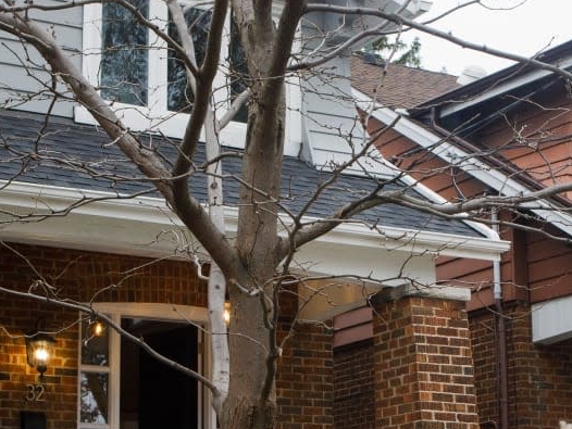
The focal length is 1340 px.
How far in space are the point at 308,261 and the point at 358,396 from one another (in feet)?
14.8

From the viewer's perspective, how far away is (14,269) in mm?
11410

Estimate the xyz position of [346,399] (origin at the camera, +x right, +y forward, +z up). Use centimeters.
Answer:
(69, 1533, -212)

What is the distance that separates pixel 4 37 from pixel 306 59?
139 inches

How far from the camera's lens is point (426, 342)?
36.6 feet

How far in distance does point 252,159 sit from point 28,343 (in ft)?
18.1

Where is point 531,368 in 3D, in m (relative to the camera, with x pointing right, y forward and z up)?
(2.62, 14.26, -1.65)

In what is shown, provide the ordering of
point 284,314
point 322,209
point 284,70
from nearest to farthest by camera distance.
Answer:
1. point 284,70
2. point 322,209
3. point 284,314

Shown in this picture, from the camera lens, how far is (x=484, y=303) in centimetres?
1464

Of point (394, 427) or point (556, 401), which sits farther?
point (556, 401)

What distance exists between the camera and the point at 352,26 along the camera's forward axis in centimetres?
1313

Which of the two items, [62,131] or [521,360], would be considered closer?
[62,131]

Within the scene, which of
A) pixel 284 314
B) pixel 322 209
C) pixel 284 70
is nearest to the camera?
pixel 284 70

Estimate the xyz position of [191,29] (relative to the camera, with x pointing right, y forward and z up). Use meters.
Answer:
(-0.84, 12.23, 1.66)

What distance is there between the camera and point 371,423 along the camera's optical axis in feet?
48.8

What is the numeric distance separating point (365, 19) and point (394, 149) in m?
3.74

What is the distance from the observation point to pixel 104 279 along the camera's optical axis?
39.4 feet

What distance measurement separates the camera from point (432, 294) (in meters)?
11.0

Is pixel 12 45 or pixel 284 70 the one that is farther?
pixel 12 45

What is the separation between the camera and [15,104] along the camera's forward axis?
36.2ft

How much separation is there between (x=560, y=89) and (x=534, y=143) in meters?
7.60

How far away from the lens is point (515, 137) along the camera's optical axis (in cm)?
657

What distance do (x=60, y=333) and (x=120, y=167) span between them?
6.42 ft
